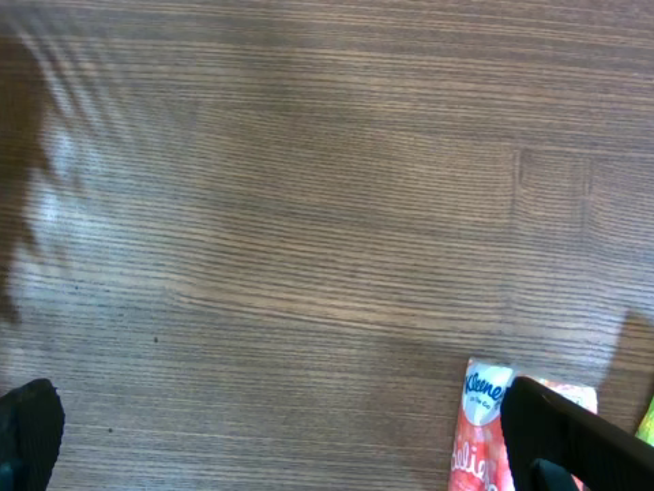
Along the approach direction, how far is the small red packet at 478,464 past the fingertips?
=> 4.8 cm.
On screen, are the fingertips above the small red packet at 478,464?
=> Yes.
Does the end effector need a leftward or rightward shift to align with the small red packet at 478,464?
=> Right.
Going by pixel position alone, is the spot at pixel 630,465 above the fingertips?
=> No.
